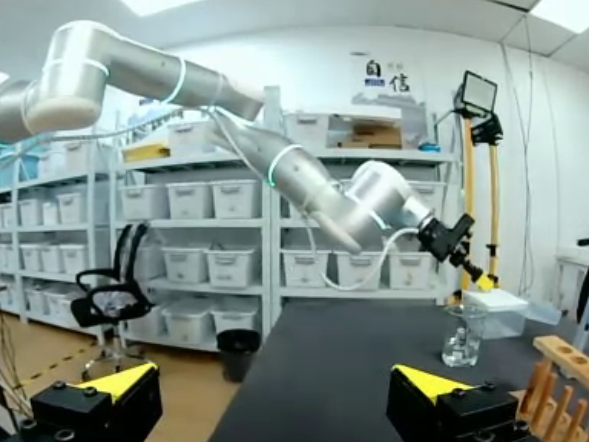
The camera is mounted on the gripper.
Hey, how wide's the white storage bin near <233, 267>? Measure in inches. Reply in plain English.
Roughly 11.2 in.
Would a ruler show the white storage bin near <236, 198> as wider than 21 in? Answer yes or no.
No
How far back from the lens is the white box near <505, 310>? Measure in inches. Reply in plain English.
Around 18.8 in.
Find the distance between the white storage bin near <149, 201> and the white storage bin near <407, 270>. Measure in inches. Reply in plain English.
Somewhere around 66.9 in.
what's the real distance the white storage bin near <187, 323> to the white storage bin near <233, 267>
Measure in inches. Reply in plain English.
20.0 in or so.
